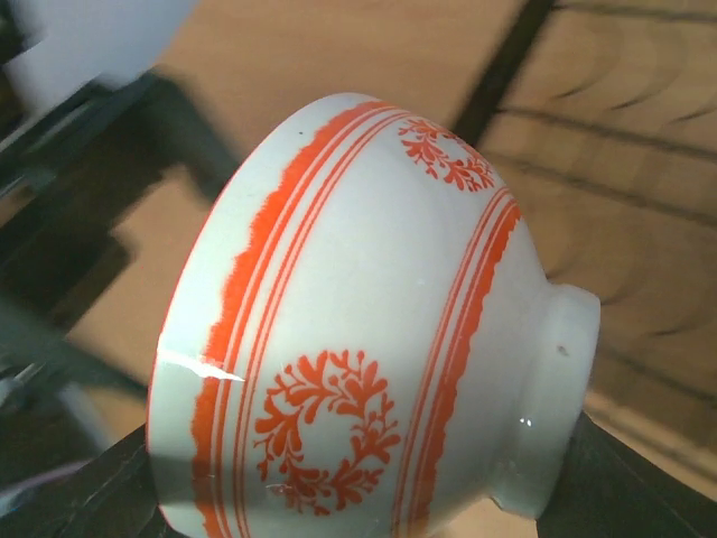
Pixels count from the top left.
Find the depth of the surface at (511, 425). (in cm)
about 7.5 cm
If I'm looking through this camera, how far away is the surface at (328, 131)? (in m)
about 0.078 m
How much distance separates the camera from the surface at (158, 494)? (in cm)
about 7.1 cm
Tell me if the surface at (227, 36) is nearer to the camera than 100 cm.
yes
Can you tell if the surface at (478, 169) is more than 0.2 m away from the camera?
no
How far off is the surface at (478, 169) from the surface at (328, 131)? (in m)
about 0.030 m
